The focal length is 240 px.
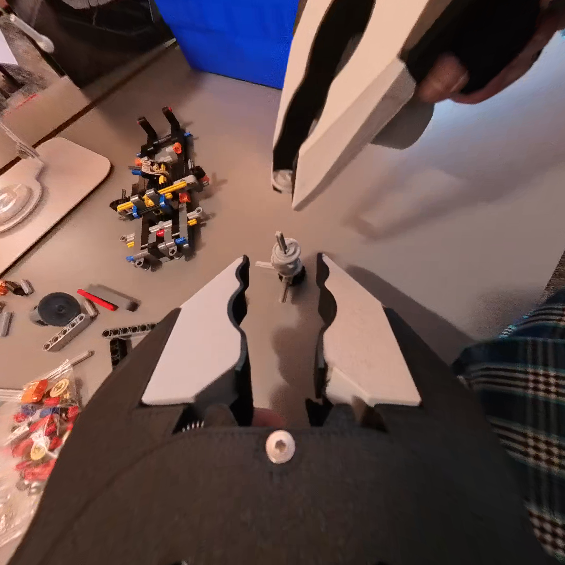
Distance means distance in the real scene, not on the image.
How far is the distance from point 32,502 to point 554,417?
268 millimetres

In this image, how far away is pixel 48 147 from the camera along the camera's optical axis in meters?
0.336

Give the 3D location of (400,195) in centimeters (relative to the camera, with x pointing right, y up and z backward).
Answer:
(9.9, 7.3, -19.9)

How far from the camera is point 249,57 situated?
282 mm

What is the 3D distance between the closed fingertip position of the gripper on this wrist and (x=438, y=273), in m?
0.111

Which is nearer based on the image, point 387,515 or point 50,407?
point 387,515

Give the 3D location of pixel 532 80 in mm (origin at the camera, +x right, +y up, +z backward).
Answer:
(236, 191, -224)

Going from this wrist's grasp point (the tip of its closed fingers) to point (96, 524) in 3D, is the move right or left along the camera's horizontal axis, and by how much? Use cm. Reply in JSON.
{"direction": "left", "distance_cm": 3.1}

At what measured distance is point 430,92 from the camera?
0.087 metres

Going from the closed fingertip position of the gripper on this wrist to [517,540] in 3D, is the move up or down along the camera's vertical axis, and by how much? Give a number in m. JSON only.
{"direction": "down", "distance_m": 0.060}

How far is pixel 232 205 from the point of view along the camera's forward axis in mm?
230

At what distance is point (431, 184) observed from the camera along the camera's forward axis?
0.648 ft

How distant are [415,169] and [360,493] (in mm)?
236

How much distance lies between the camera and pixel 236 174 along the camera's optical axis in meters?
0.247

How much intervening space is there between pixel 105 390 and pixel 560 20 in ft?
0.700

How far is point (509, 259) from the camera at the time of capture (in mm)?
161

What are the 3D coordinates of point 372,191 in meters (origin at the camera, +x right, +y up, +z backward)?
(0.078, 0.079, -0.206)

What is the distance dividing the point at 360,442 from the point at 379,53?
112 mm

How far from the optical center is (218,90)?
0.323 metres

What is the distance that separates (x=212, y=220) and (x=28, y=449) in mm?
210

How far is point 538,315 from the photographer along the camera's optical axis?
0.093 m

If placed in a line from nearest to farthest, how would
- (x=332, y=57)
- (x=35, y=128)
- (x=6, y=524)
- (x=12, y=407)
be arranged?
(x=332, y=57) → (x=6, y=524) → (x=12, y=407) → (x=35, y=128)

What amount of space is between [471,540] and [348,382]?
3.3 centimetres

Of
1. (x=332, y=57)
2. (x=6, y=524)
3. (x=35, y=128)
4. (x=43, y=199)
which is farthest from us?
(x=35, y=128)

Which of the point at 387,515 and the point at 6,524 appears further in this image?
the point at 6,524

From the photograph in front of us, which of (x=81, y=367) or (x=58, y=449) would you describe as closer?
(x=58, y=449)

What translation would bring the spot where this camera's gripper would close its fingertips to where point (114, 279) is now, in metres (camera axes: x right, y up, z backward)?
(-0.155, -0.013, -0.067)
